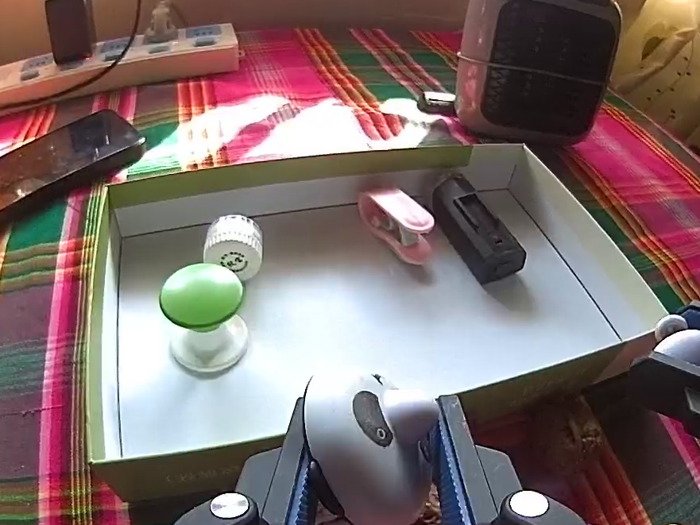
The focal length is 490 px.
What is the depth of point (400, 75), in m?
0.426
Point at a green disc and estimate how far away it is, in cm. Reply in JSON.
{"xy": [200, 296], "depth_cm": 17.7}
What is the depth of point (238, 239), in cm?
20.8
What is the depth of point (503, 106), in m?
0.327
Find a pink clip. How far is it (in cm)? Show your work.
Position in the image: (395, 218)
Edges: (365, 191), (431, 250)
Apparent size = √((431 - 365)² + (250 - 191)²) = 89 px
Physical size ≈ 4.5 cm
Depth = focal length × physical size / apparent size = 490 × 4.5 / 89 = 24.8 cm
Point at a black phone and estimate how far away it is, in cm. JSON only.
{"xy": [94, 146], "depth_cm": 27.5}
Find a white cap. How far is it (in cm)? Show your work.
Position in the image: (236, 243)
Edges: (208, 230), (262, 258)
Apparent size = √((262 - 208)² + (258 - 230)²) = 61 px
Physical size ≈ 2.8 cm
Depth = focal length × physical size / apparent size = 490 × 2.8 / 61 = 22.5 cm
